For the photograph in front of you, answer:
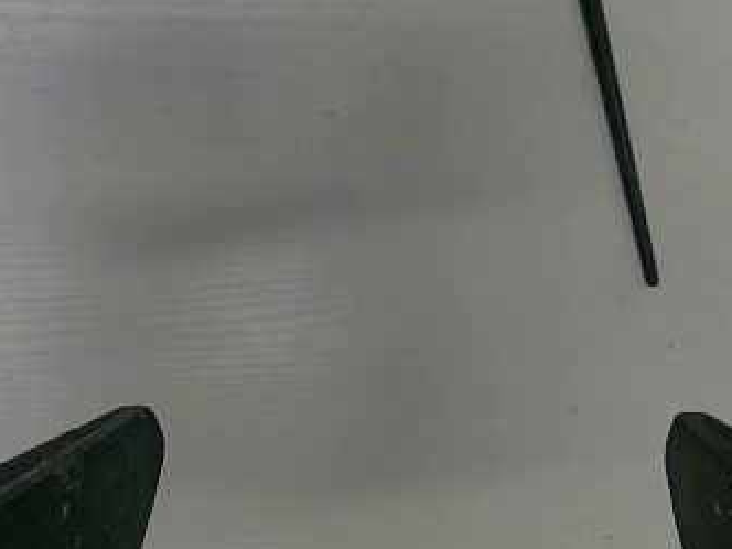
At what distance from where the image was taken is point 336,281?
0.248 meters

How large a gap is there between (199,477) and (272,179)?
90 mm

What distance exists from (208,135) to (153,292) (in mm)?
45

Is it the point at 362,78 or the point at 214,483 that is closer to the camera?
the point at 362,78

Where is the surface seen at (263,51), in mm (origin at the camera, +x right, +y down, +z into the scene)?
(-26, -57, 228)

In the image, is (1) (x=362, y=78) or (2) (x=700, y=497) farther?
(1) (x=362, y=78)

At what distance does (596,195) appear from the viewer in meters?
0.258

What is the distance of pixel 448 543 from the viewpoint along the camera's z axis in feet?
0.917

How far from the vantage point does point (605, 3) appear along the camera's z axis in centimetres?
24.3

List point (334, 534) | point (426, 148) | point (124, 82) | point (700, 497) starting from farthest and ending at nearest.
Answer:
point (334, 534)
point (426, 148)
point (124, 82)
point (700, 497)

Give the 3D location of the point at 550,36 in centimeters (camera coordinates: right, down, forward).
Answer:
(5.2, -6.7, 24.3)

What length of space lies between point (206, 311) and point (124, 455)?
0.108 m

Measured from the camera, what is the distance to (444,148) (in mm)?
245

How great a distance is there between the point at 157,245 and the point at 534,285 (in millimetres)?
110

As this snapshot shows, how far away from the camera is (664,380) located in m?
0.281

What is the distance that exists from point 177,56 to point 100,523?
0.133 metres

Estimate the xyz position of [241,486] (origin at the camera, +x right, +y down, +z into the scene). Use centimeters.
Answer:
(-3.7, 6.3, 25.8)

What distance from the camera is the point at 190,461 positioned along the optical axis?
0.253 metres

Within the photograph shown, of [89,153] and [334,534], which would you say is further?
[334,534]

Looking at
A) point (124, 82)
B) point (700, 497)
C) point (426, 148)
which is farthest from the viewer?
point (426, 148)

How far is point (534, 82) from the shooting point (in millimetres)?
245

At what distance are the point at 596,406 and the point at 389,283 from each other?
0.085 m

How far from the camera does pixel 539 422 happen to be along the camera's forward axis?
27.5 centimetres
